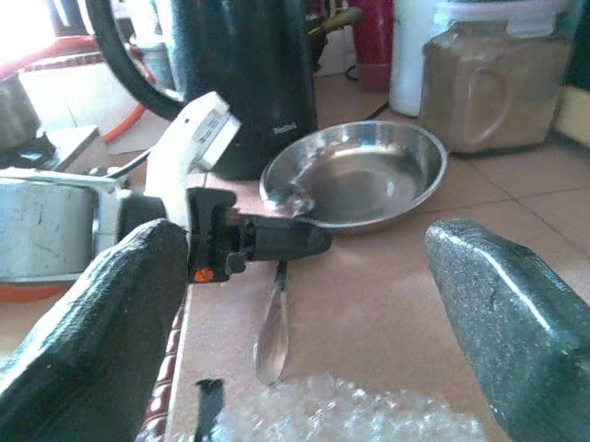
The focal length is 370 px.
Guess how far the bowl at pixel column 354, row 176 is from the lens. I need it in cm. Answer in a sentence. Answer: Relative to the camera, the bowl at pixel column 354, row 176 sits at a depth of 37.0cm.
nearer the camera? the surface at column 12, row 255 or the surface at column 454, row 190
Answer in a sentence. Answer: Of the surface at column 12, row 255 and the surface at column 454, row 190, the one in front from the camera's view is the surface at column 12, row 255.
Range to the surface at column 176, row 398? I need it in cm. Answer in a sentence. Answer: The surface at column 176, row 398 has a depth from the camera of 20.4cm.
Work out how far the surface at column 173, row 383 is from the camera's viewpoint. I need it in cm. Answer in a sentence. Answer: The z-distance from the camera to the surface at column 173, row 383 is 21.2cm.
The surface at column 539, row 24 is how far from the camera? I need it in cm. Answer in a sentence. Answer: The range from the camera to the surface at column 539, row 24 is 31.9cm.
Between the surface at column 489, row 26 and the surface at column 429, row 392, which is at greater depth? Answer in a sentence. Answer: Of the surface at column 489, row 26 and the surface at column 429, row 392, the camera is farther from the surface at column 489, row 26.
